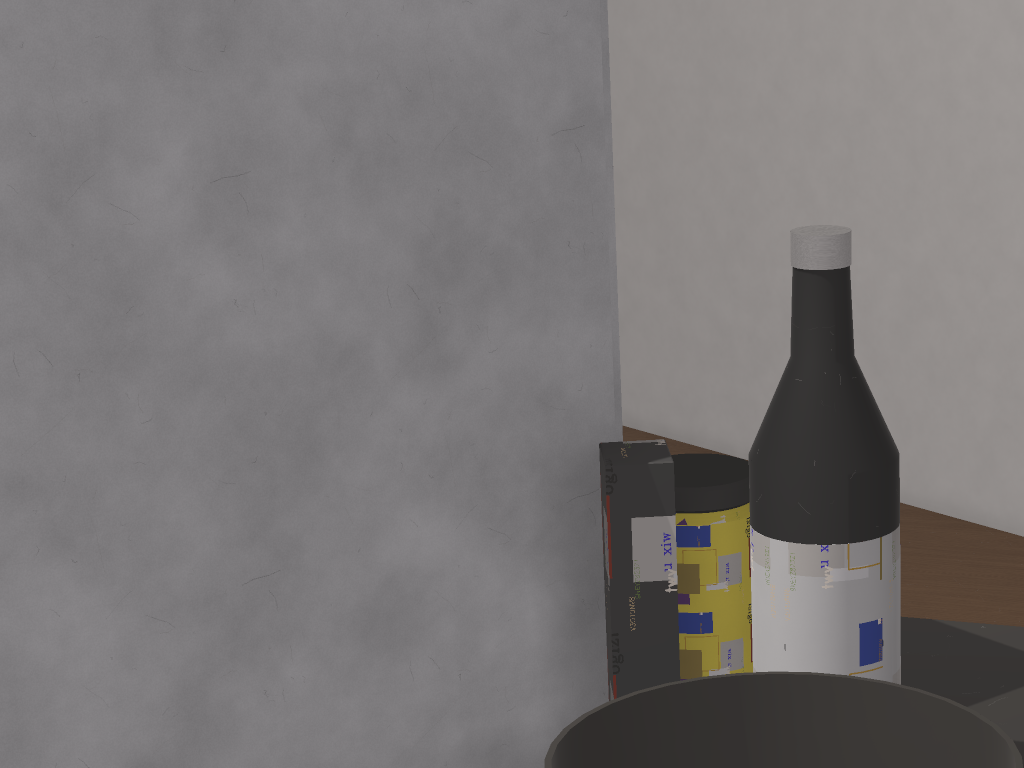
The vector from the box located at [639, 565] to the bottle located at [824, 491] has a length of 118 millimeters.
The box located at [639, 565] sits 1162 millimeters from the camera.
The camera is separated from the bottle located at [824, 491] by 1095 millimeters.
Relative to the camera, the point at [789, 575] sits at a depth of 1112 millimeters.
